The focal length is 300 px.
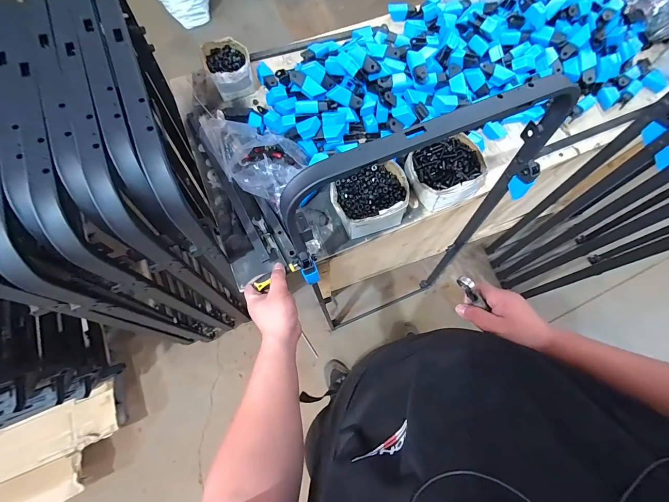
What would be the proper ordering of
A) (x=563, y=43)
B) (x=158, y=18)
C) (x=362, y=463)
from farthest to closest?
(x=158, y=18) → (x=563, y=43) → (x=362, y=463)

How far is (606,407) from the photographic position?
0.235 meters

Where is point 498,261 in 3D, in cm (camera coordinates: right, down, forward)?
(76.0, 4.9, 140.3)

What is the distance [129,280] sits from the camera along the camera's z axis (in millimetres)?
532

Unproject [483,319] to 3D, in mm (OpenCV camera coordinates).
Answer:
(212, 97, 433)

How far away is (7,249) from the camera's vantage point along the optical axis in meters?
0.381

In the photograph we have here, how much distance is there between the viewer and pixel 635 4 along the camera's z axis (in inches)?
34.50

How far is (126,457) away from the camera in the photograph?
1.225 meters

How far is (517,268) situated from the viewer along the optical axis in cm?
133.1

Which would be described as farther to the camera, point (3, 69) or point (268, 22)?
point (268, 22)

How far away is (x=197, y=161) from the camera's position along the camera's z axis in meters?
0.754

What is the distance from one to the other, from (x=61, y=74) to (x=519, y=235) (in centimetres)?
143.8

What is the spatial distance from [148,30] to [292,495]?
2539 millimetres

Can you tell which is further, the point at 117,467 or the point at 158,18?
the point at 158,18

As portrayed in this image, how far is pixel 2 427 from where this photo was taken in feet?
3.583

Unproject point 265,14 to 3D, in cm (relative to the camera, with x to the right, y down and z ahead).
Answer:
(-48.4, -165.2, 211.9)

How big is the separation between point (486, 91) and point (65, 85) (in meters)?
0.858

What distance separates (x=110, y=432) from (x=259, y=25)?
2495 mm

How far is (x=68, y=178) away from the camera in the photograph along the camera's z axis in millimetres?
396

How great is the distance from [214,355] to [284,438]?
1101 mm

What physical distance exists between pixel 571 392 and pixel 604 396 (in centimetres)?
2.7

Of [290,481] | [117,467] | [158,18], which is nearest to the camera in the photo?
[290,481]

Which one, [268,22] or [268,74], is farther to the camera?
[268,22]
